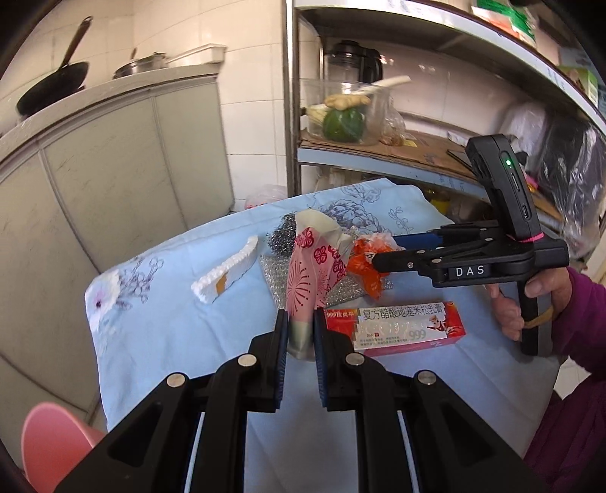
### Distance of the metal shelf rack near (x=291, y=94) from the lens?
42.5 cm

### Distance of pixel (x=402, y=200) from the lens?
36.0 cm

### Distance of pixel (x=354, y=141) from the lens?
48.8 cm

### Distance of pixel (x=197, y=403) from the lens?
6.2 cm

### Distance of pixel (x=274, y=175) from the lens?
104.1 cm

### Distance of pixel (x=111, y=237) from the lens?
50.5 cm

